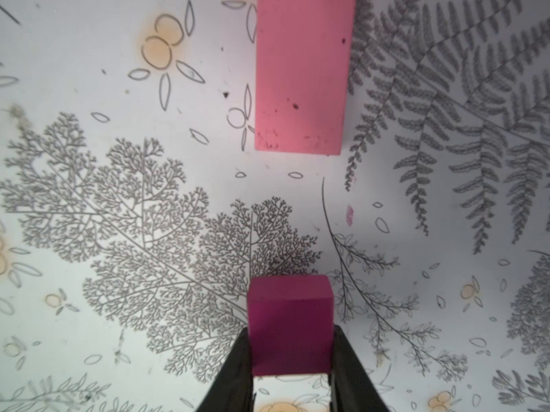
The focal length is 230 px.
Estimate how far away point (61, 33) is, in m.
0.075
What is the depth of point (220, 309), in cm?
10.3
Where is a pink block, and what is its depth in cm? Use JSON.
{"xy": [305, 29], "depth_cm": 6.9}
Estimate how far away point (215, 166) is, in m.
0.089
